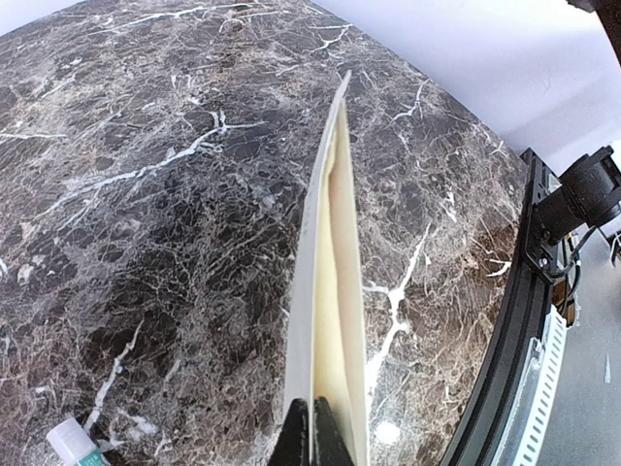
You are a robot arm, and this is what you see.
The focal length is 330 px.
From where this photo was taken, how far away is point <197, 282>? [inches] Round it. Close to 9 in.
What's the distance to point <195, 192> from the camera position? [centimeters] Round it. Depth: 26 cm.
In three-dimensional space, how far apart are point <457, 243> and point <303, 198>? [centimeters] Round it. It's about 17 cm.
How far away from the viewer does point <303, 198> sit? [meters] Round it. Its depth is about 0.29 m.
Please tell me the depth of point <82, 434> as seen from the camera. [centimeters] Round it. Somewhere near 14 cm.
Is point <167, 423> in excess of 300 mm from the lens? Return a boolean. False
